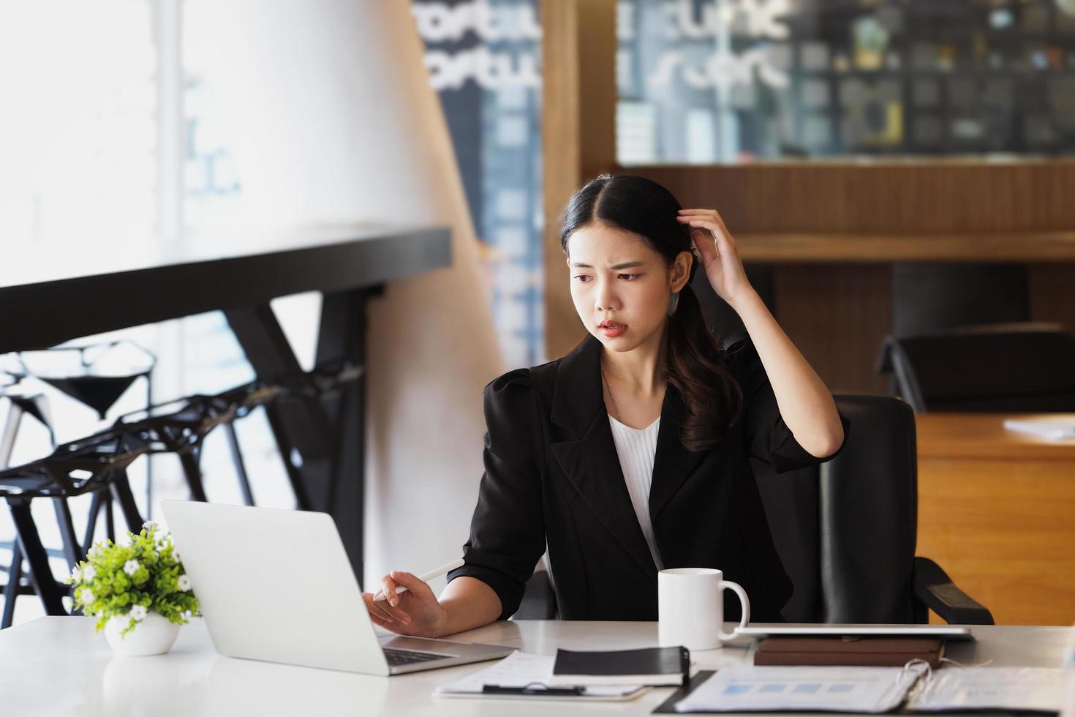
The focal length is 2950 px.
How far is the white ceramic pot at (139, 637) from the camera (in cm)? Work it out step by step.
Edges: (104, 634), (180, 626)
Physical size ≈ 9.5 cm
Apparent size = √((180 − 104)² + (634 − 626)²) = 76 px
Depth = focal length × physical size ÷ apparent size = 2950 × 9.5 ÷ 76 = 368.8 cm
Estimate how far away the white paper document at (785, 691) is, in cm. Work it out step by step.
Edges: (691, 691), (911, 688)
Physical size ≈ 25.2 cm
Apparent size = √((911 − 691)² + (691 − 688)²) = 220 px
Depth = focal length × physical size ÷ apparent size = 2950 × 25.2 ÷ 220 = 337.9 cm
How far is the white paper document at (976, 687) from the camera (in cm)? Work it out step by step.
Edges: (913, 690), (1065, 689)
Physical size ≈ 17.3 cm
Apparent size = √((1065 − 913)² + (690 − 689)²) = 152 px
Depth = focal length × physical size ÷ apparent size = 2950 × 17.3 ÷ 152 = 335.8 cm
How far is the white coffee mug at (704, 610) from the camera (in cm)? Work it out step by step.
Edges: (658, 610), (750, 610)
Physical size ≈ 11.1 cm
Apparent size = 750 − 658 = 92 px
Depth = focal length × physical size ÷ apparent size = 2950 × 11.1 ÷ 92 = 355.9 cm
